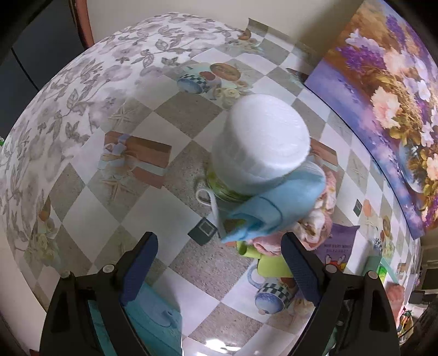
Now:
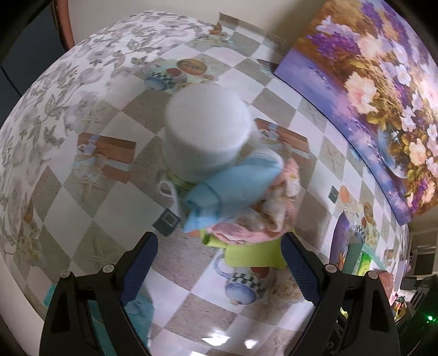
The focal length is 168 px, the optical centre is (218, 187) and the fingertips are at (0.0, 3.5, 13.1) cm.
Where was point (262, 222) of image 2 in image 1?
[302, 234]
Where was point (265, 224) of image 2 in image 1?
[305, 235]
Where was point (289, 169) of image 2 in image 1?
[329, 182]
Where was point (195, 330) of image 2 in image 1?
[220, 339]
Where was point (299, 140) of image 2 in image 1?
[329, 153]
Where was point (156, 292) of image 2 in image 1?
[185, 300]
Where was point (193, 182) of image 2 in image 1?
[241, 193]
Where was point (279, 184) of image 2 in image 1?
[320, 196]
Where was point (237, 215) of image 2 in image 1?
[285, 228]
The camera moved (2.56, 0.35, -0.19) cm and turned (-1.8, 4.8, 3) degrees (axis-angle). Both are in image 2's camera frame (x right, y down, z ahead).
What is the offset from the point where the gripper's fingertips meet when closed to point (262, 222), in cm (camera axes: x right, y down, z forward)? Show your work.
Match in image 1: (302, 234)
Lens distortion: too large to triangulate
Depth by eye ≈ 12.6 cm
Right of the camera ≈ 3.5 cm
Down from the camera ≈ 2.7 cm
Offset = (right, down, depth) − fingertips = (3.5, 2.7, 12.6) − (0.0, 3.5, 13.1) = (3.5, -0.8, -0.5) cm
Is that point where the fingertips would close? maybe
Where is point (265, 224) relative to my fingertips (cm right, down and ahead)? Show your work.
Match in image 1: (305, 235)
Lens distortion: too large to triangulate
Depth by eye ≈ 12.6 cm
Right of the camera ≈ 3.7 cm
Down from the camera ≈ 2.9 cm
Offset = (right, down, depth) − fingertips = (3.7, 2.9, 12.6) − (0.0, 3.5, 13.1) = (3.7, -0.6, -0.5) cm
Is that point where the fingertips would close? maybe
